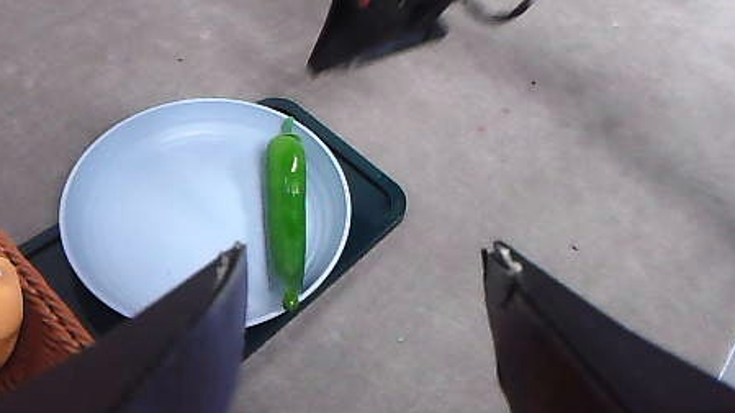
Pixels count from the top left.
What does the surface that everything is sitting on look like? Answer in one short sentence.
It is a plain greyish-beige surface with a few small dark specks.
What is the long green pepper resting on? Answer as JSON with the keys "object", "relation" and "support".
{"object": "green pepper", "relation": "on", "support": "round pale plate"}
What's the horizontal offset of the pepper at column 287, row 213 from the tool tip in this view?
Something like 60 millimetres to the left.
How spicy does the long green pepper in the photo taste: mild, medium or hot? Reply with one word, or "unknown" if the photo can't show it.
Unknown
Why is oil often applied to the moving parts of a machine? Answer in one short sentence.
Oil reduces friction and wear between the moving parts.
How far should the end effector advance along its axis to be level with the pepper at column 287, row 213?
374 millimetres.
